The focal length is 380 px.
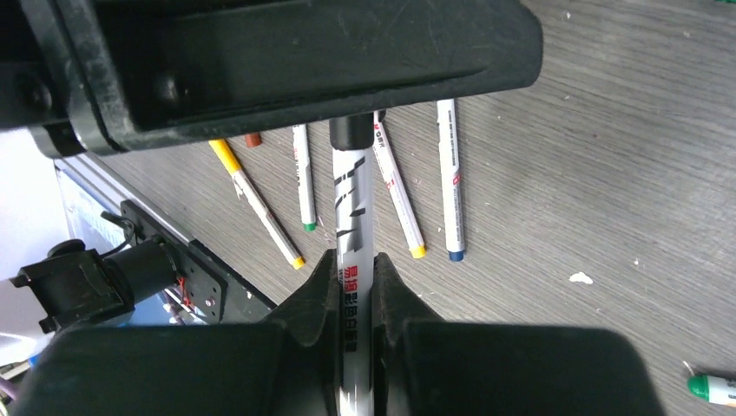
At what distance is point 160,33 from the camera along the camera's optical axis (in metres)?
0.063

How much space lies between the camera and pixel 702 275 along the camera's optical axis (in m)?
0.171

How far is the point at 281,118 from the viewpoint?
6.5 cm

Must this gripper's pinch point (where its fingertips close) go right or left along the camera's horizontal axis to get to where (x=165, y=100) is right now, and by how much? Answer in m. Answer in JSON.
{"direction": "left", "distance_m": 0.030}

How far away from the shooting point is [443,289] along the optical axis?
25.6cm

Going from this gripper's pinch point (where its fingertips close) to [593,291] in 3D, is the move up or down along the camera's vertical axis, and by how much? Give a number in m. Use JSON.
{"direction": "down", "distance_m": 0.025}

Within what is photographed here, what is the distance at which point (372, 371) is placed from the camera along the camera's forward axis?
10.5cm

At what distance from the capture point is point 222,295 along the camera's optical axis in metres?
0.419

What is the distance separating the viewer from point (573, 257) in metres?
0.200

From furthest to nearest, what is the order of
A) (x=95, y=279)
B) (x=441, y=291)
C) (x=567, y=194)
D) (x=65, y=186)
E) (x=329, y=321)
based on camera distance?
(x=65, y=186), (x=95, y=279), (x=441, y=291), (x=567, y=194), (x=329, y=321)

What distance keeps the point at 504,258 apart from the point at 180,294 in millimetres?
404

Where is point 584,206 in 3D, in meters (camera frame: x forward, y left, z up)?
(0.189, -0.112, 0.003)

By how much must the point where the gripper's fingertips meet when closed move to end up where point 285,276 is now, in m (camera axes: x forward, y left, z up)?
(0.203, 0.071, -0.041)

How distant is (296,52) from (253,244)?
314mm

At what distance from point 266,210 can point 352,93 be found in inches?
10.46

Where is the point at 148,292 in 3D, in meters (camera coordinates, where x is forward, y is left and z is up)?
(0.419, 0.241, -0.090)

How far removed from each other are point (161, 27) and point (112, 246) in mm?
621

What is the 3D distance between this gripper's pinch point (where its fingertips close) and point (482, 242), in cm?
10.8

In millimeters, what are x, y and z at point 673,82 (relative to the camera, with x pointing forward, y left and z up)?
(154, -128, 54)

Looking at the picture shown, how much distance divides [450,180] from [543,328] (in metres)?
0.186

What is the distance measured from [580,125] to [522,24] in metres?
0.126

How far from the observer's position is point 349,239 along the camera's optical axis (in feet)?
0.319

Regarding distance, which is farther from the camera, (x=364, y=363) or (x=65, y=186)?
(x=65, y=186)

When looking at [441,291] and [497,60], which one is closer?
[497,60]

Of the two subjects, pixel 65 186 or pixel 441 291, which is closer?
pixel 441 291

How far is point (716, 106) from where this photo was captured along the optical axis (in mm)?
149

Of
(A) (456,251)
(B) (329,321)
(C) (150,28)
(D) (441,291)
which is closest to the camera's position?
(C) (150,28)
